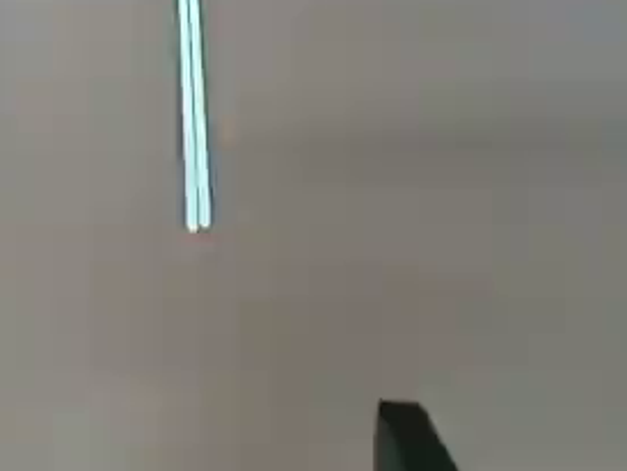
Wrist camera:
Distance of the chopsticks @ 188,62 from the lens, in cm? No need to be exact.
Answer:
roughly 59cm
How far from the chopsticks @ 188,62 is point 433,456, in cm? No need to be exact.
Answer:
roughly 49cm
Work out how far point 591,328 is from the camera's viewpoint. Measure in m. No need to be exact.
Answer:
roughly 0.69m
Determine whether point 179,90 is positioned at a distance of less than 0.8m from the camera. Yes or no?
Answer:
yes
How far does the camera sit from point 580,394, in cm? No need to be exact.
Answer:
roughly 71cm
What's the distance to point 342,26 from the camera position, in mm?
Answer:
roughly 595mm
